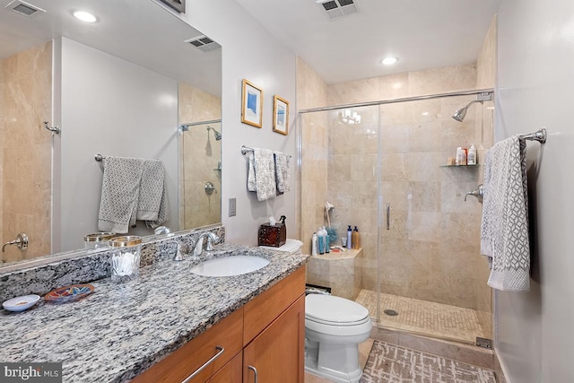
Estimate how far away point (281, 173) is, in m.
2.236
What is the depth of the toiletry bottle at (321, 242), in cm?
290.2
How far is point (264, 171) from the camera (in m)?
1.994
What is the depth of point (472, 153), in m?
2.551
